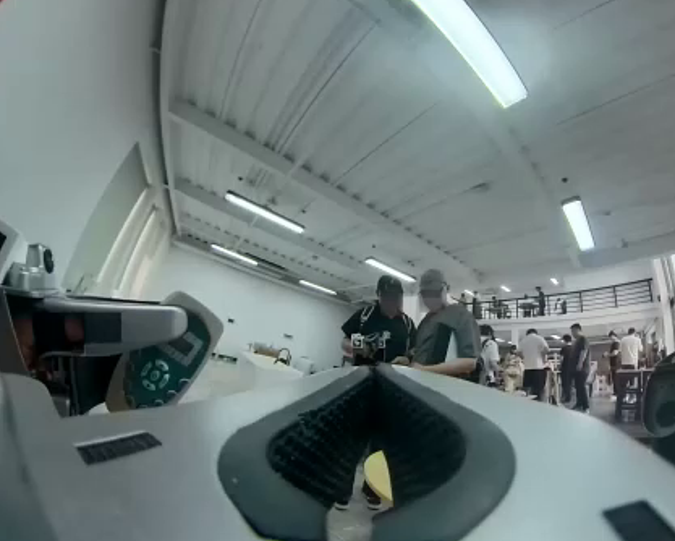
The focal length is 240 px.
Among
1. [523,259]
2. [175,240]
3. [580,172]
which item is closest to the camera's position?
[580,172]

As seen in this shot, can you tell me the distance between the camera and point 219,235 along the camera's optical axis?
524.0cm

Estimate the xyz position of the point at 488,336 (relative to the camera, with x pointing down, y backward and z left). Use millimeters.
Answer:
(888, -2756, -1893)

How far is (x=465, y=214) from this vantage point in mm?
2895

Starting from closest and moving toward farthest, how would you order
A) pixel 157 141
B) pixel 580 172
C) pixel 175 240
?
1. pixel 580 172
2. pixel 157 141
3. pixel 175 240

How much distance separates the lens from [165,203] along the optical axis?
13.803 ft

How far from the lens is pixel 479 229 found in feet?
10.26

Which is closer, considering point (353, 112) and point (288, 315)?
point (353, 112)

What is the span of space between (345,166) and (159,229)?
456.1cm

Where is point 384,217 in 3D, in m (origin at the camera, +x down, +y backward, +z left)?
(-0.757, -3.417, -0.672)

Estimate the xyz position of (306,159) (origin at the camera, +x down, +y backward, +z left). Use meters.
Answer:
(-1.283, -2.687, 0.384)

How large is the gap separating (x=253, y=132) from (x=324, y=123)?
0.88 meters

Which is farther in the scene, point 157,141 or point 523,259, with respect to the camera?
point 523,259

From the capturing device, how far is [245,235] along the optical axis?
17.073 ft

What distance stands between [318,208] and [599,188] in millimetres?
3727

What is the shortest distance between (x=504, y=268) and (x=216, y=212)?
18.830ft

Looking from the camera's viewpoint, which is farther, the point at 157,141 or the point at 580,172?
the point at 157,141

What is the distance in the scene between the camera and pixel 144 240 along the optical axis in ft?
14.47

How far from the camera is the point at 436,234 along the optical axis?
357.5 cm

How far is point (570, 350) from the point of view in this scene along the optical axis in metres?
3.38

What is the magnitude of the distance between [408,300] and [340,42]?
176.06 inches

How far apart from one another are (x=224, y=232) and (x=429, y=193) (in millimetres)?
4467

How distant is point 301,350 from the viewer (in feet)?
18.12
